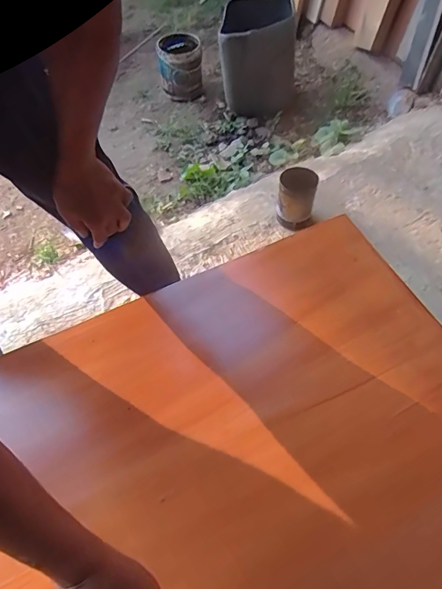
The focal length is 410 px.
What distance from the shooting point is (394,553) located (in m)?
0.457

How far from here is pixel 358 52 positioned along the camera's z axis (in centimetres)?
164.8

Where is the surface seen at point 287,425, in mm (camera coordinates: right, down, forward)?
(95, 187, 585)

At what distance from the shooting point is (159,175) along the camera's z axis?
147.0cm

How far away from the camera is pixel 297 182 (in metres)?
1.071

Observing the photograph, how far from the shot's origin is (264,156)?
4.979ft

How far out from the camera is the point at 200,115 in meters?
1.679

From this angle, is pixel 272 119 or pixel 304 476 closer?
pixel 304 476

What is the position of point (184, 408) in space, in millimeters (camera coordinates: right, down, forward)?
(-52, 162, 584)

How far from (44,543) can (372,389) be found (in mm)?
437

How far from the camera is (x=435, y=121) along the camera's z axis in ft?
4.555

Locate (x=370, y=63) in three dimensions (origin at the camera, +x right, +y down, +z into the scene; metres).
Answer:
(0.585, -0.905, 1.604)

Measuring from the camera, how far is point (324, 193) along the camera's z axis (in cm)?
123.3

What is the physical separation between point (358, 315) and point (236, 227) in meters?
0.605

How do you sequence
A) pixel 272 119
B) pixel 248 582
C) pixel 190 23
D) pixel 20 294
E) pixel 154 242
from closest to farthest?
pixel 248 582
pixel 154 242
pixel 20 294
pixel 272 119
pixel 190 23

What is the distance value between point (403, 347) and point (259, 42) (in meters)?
1.304

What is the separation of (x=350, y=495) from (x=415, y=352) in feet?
0.730

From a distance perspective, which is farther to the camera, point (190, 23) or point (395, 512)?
point (190, 23)

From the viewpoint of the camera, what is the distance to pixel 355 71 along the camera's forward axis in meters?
1.644

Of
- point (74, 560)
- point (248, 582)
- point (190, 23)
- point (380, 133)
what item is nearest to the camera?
point (74, 560)

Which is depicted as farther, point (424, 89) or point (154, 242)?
point (424, 89)

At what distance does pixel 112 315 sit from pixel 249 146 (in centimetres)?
110.2

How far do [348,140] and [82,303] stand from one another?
1017mm
